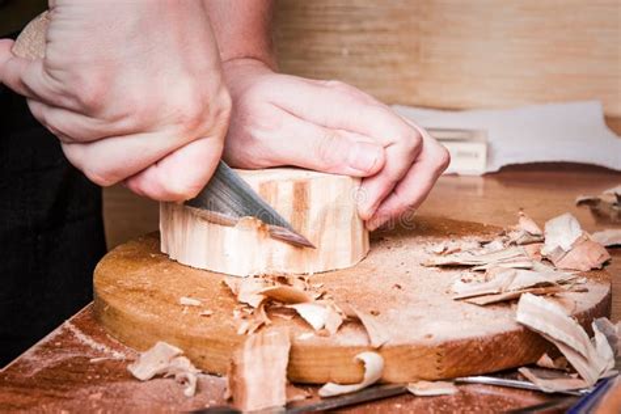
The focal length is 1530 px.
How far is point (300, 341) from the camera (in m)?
0.700
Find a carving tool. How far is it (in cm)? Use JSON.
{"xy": [220, 185], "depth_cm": 79.2}
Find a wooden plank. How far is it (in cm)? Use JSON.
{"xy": [364, 288], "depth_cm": 77.8}
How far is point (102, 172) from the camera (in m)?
0.767
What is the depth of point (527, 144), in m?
1.177
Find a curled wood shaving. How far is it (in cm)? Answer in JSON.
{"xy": [478, 257], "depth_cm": 81.7}
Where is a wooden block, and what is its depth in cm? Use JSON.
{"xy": [254, 241], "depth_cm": 79.1}
